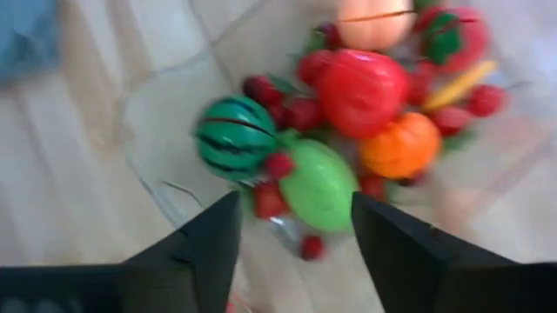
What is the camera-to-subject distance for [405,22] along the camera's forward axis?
7.83 inches

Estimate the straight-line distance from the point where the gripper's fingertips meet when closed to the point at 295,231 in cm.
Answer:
14.1

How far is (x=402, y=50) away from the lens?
0.224 m

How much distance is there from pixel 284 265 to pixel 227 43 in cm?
20.4

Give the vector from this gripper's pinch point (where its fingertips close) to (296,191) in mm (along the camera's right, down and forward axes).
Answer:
(3, 8, 97)

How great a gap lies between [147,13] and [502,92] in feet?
1.034

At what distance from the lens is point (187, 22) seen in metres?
0.268

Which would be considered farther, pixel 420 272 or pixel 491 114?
pixel 491 114

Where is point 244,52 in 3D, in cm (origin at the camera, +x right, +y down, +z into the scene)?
(-3.0, -9.4, 25.9)

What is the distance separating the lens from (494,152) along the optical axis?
0.757 ft

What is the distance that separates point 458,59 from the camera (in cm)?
20.5

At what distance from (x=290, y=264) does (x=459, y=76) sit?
0.200m

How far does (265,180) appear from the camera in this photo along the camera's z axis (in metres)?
0.211

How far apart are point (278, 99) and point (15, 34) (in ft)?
0.928

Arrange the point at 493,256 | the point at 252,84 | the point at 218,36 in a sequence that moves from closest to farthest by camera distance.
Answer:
the point at 493,256, the point at 252,84, the point at 218,36

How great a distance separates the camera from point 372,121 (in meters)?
0.187

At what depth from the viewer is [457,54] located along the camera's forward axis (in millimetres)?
204

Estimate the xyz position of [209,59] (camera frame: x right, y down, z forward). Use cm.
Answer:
(-6.3, -8.9, 26.2)

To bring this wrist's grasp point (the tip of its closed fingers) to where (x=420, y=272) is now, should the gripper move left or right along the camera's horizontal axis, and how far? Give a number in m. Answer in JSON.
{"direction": "right", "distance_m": 0.023}

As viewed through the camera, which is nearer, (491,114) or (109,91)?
(491,114)

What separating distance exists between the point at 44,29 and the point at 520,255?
0.473 m

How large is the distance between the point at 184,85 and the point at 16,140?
0.177 m

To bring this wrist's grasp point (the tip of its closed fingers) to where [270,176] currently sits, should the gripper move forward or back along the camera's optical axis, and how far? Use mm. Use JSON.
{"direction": "forward", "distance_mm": 95}

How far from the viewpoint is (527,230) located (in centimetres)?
22.3

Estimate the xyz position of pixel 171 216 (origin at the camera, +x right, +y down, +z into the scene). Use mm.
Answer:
(-95, 54, 254)

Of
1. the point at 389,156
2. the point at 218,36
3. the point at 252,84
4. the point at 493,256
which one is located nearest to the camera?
the point at 493,256
